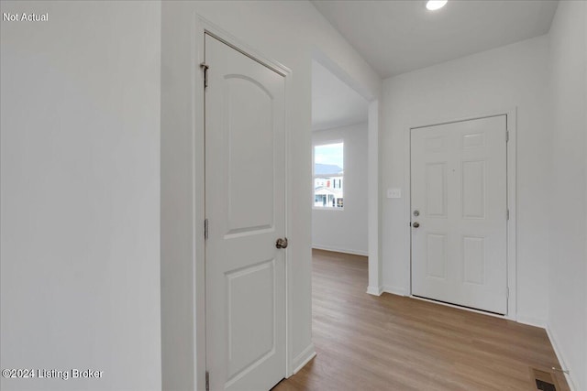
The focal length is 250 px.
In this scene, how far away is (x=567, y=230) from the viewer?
5.85ft

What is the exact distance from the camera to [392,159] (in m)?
3.26

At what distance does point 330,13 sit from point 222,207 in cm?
191

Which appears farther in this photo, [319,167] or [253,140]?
[319,167]

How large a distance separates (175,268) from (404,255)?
2.83 meters

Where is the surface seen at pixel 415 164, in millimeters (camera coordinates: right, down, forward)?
(1502, -383, 3088)

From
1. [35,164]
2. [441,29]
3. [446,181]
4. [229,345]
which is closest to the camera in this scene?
[35,164]

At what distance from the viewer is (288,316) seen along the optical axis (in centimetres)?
173

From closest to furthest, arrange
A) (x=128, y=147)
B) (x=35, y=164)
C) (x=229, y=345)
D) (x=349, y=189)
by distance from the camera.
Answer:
(x=35, y=164)
(x=128, y=147)
(x=229, y=345)
(x=349, y=189)

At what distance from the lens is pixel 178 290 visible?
3.61ft

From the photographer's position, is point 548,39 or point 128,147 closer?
point 128,147

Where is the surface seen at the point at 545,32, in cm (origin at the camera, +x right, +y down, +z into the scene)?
(236, -153, 236)

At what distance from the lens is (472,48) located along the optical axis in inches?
104

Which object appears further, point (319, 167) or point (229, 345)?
point (319, 167)

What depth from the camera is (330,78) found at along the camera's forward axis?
324cm

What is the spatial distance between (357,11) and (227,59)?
1406 mm

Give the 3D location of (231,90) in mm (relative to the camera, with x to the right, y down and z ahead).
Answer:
(-337, -573, 1368)

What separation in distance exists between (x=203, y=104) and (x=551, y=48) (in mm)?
3057

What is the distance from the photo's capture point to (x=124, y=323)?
39.9 inches

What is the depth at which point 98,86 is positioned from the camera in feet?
3.15

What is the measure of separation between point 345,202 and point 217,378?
184 inches

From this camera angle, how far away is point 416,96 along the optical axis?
3078mm

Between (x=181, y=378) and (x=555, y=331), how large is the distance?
285 cm
